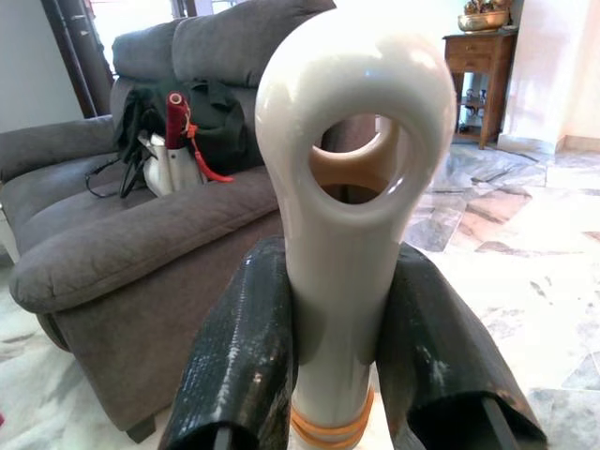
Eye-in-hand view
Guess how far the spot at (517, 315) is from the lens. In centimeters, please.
110.3
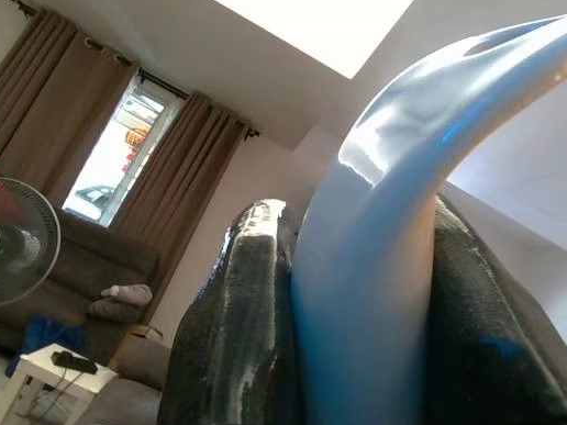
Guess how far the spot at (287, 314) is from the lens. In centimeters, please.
6.3
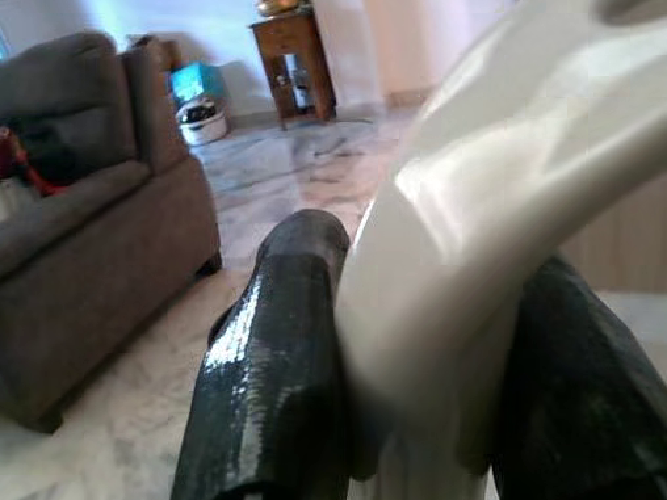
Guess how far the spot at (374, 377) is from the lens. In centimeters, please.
6.8
